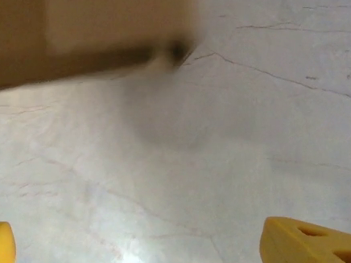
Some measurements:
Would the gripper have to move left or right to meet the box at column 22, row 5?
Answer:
left
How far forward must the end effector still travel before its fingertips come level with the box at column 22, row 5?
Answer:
around 4.3 inches
